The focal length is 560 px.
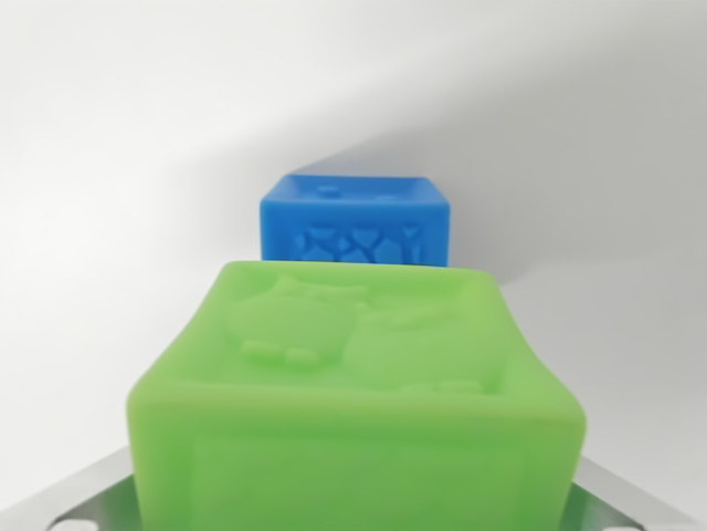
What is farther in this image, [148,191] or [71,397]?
[71,397]

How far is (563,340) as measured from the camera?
8.60 inches

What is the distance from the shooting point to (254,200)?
7.95 inches

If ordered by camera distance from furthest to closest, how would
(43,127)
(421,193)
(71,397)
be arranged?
(71,397), (43,127), (421,193)

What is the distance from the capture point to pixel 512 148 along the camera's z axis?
0.646ft

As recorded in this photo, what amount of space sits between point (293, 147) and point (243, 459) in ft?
0.463

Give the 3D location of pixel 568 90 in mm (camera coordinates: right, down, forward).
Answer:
(70, -60, 191)

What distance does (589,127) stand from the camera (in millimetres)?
195

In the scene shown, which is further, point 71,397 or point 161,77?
point 71,397

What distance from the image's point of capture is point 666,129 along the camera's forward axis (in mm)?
195

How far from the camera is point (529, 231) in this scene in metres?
0.206

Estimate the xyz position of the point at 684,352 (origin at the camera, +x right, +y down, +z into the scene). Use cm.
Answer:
(12.6, 3.3, 22.0)

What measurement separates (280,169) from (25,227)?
95 mm

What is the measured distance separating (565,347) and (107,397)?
0.597 ft

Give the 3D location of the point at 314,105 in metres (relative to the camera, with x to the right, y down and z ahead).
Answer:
(-0.016, -0.055, 0.192)

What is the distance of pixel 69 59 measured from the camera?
0.187 m

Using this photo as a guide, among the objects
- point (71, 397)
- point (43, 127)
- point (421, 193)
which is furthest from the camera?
point (71, 397)

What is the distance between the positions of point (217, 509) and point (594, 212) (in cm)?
17.3

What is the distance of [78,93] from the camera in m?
0.190

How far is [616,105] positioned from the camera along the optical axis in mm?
193

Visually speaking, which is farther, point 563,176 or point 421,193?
point 563,176

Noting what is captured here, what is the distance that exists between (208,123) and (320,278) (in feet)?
0.386

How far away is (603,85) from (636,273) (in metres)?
0.070
